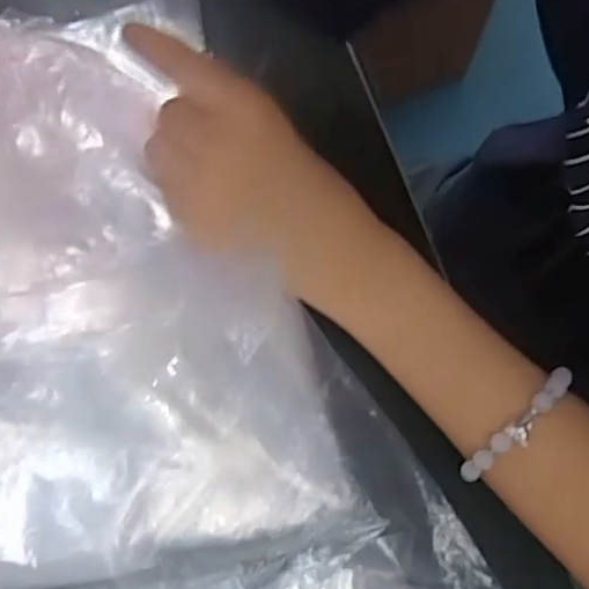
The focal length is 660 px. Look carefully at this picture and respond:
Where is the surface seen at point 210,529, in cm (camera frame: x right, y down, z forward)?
(-3.7, 10.3, 27.1)

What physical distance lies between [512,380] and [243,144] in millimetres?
149

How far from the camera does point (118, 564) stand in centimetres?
26.2

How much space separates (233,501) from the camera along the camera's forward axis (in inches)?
10.87

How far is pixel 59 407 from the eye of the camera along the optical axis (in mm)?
267

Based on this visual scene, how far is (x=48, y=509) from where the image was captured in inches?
10.11

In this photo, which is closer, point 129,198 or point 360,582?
point 360,582

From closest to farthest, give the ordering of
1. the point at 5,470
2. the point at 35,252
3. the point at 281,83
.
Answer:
the point at 5,470
the point at 35,252
the point at 281,83

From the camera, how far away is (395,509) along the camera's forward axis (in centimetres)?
28.6

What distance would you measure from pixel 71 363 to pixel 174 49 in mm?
138

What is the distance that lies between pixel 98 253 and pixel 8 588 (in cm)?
14.9

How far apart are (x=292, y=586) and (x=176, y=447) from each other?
0.08 meters

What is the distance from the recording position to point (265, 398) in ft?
0.96

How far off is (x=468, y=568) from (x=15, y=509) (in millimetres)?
197

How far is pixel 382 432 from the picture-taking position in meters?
0.30

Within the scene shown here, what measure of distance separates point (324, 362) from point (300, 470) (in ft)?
0.17

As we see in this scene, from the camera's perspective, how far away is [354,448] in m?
0.29

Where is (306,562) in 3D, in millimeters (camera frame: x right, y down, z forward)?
(4, 119, 277)

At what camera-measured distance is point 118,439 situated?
0.881ft

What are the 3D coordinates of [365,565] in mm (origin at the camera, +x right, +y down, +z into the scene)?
(30, 120, 276)

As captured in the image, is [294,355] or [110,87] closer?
[294,355]

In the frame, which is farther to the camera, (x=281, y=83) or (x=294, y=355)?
(x=281, y=83)

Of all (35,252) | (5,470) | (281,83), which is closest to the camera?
(5,470)
